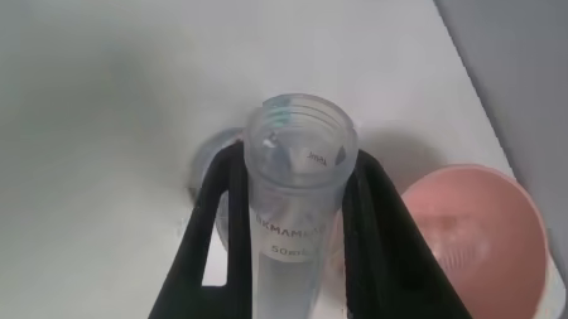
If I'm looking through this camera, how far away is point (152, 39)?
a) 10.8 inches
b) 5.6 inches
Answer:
a) 10.8 inches
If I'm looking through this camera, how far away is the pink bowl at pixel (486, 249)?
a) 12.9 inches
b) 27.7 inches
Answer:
a) 12.9 inches
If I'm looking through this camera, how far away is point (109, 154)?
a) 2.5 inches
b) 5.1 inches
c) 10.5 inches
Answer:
c) 10.5 inches
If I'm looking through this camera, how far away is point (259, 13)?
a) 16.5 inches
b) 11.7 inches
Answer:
b) 11.7 inches
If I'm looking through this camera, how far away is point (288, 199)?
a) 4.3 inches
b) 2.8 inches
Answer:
a) 4.3 inches
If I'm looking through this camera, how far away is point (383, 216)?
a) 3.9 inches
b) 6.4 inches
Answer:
a) 3.9 inches
